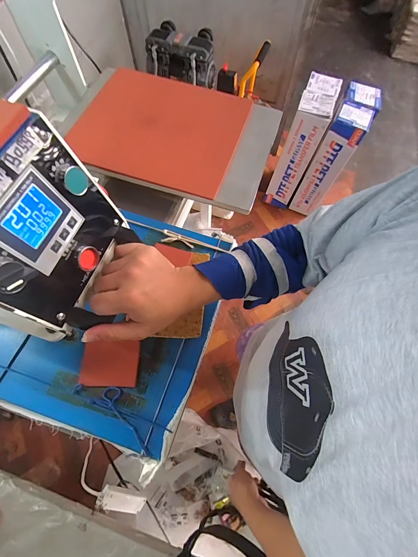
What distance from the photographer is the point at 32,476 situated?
118.6 cm

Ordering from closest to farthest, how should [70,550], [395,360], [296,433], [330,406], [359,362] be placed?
[395,360] < [359,362] < [330,406] < [296,433] < [70,550]

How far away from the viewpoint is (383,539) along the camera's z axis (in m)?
0.15

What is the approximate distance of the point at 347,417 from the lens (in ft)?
0.66

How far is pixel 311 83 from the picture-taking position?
129.3 centimetres

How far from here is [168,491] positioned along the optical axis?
88.0 centimetres

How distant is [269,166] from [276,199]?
0.36 meters

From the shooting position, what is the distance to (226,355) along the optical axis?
140.2 cm

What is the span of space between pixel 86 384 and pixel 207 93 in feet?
2.88

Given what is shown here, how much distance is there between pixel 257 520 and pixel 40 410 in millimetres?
415

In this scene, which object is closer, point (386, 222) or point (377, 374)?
point (377, 374)

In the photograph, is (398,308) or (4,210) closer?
(398,308)

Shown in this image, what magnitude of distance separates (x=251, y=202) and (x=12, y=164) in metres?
0.55

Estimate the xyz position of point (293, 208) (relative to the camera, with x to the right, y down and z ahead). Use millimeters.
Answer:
(570, -473, 1771)

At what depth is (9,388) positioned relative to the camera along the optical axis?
0.44 meters

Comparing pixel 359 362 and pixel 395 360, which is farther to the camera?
pixel 359 362

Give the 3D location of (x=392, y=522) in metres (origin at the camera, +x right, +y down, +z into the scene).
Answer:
(0.108, 0.143, 0.153)

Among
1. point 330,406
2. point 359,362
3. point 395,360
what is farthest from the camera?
point 330,406

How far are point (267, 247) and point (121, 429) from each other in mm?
360

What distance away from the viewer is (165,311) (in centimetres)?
30.3

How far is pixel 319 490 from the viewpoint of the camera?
20.4cm

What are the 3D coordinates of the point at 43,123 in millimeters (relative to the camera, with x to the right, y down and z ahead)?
(-143, -135, 233)

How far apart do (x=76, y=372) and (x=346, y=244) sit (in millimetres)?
447
